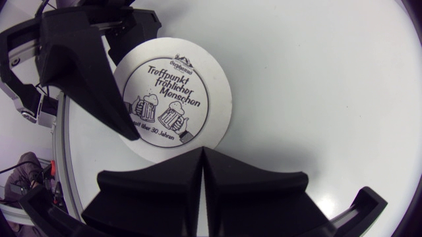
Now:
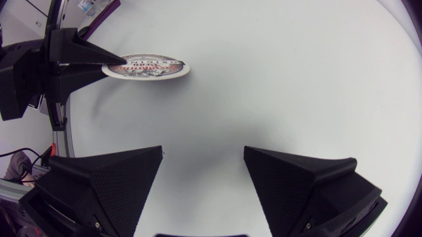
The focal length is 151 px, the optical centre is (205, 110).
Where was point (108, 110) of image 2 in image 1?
[101, 145]
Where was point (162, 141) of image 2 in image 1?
hidden
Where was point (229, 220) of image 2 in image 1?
out of view
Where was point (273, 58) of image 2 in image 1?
[320, 121]
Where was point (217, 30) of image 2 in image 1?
[239, 55]
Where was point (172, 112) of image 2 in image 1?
hidden
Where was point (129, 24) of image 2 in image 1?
hidden
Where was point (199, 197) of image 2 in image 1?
out of view
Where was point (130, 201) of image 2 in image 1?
on the gripper
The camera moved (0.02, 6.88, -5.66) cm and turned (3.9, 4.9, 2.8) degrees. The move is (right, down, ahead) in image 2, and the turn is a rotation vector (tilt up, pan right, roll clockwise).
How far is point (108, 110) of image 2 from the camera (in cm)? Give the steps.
Match in image 1: (101, 145)
Lens distortion: too large to triangulate
Depth by eye ~ 21.5 cm
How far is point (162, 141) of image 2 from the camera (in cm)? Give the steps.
Match in image 1: hidden, so can't triangulate
Depth by eye ~ 16.3 cm
